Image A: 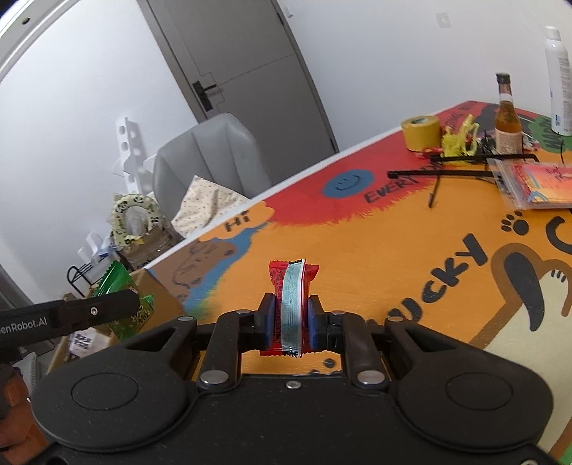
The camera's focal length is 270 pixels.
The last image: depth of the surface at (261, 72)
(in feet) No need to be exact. 5
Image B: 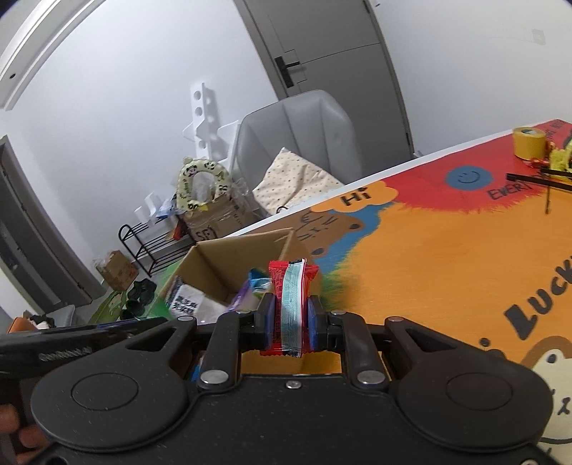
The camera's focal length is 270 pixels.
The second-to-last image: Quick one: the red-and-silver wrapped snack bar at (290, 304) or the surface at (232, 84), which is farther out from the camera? surface at (232, 84)
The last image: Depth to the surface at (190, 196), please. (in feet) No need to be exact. 5
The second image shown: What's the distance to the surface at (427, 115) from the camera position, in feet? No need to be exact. 5
